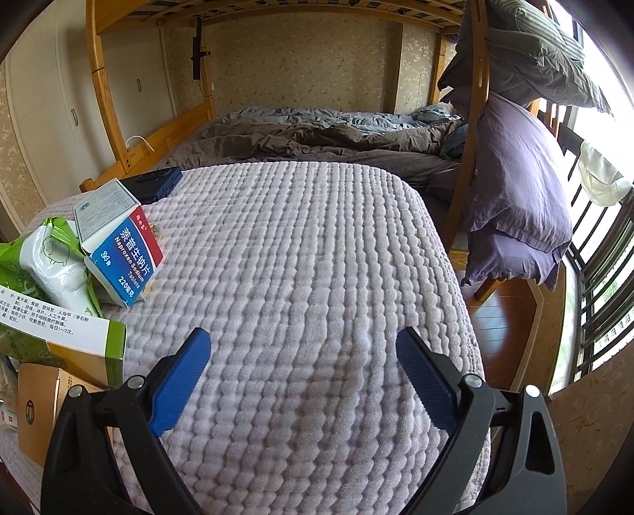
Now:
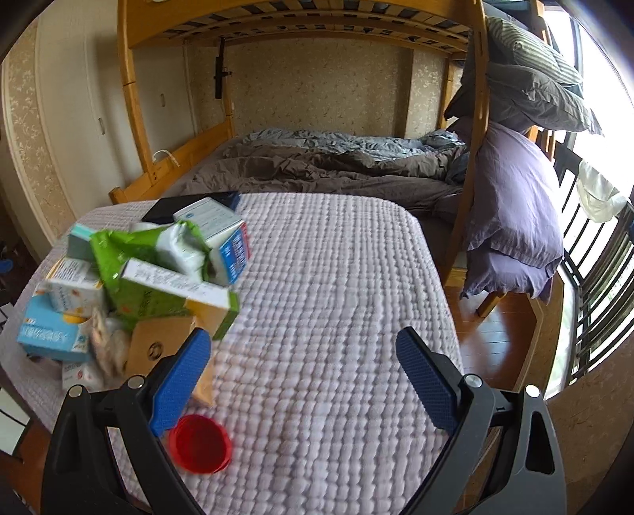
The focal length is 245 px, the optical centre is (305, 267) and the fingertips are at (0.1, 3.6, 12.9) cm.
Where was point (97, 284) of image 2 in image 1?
out of view
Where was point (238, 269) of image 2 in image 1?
[140, 280]
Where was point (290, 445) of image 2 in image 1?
out of view
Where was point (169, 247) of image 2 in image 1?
[31, 261]
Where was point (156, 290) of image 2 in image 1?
[13, 330]
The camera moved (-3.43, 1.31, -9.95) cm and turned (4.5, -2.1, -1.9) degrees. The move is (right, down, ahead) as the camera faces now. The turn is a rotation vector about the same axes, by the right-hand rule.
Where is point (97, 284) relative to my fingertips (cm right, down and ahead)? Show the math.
Match in image 1: out of view, so can't triangulate
Estimated depth ≈ 14.7 cm
Right of the camera ≈ -17.2 cm
Down from the camera ≈ 1.4 cm
Offset = (right, down, depth) − fingertips = (-17.2, 1.4, 14.7) − (0.1, 3.6, 12.9) = (-17.3, -2.2, 1.8) cm
If I closed now, would that point be between the fingertips? no
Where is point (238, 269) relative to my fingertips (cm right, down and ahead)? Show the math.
Match in image 1: (140, 280)
Lens distortion: too large to triangulate
Estimated depth ≈ 22.3 cm
Right of the camera = (x − centre x) × depth ÷ focal length = (238 − 305) × 22.3 ÷ 245 = -6.1 cm
Down from the camera = (y − centre y) × depth ÷ focal length = (269 − 267) × 22.3 ÷ 245 = 0.2 cm
Offset = (right, down, depth) − fingertips = (-6.1, 0.2, 22.3) − (0.1, 3.6, 12.9) = (-6.2, -3.4, 9.4) cm
If I closed now, would that point be between the fingertips? no
